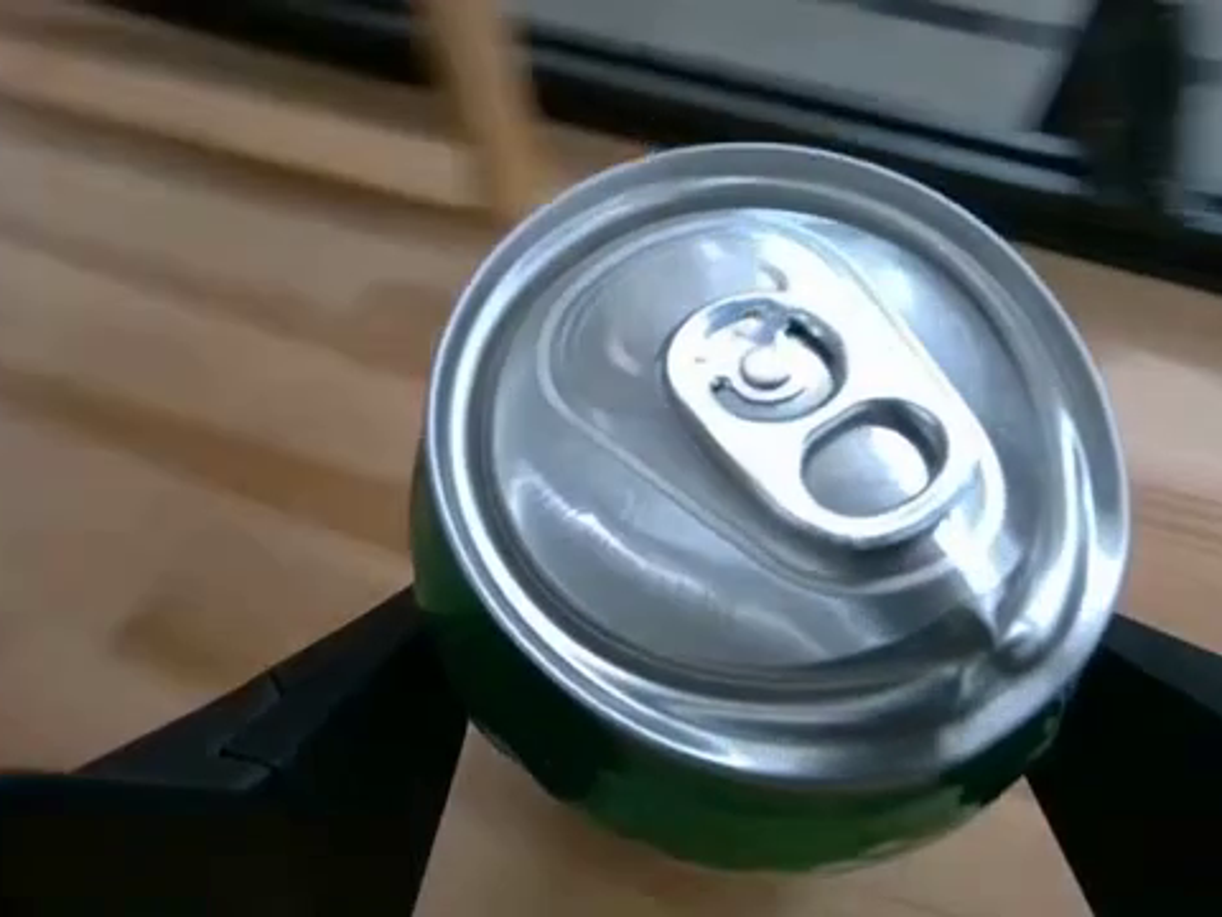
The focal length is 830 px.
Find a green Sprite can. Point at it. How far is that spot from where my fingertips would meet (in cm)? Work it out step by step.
Where the fingertips would meet: pixel (750, 598), depth ~ 10.9 cm
Green Sprite can: pixel (770, 513), depth ~ 7.5 cm
Ahead = object depth - fingertip depth = 7.5 - 10.9 = -3.4 cm
Right of the fingertips ~ -0.1 cm
Down from the fingertips ~ -1.3 cm
Total distance = sqrt(ahead**2 + right**2 + down**2) = sqrt((-3.4)**2 + (-0.1)**2 + (-1.3)**2) = 3.6 cm
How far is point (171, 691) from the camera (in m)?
0.179
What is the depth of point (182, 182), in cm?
24.6
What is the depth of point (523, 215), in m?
0.233
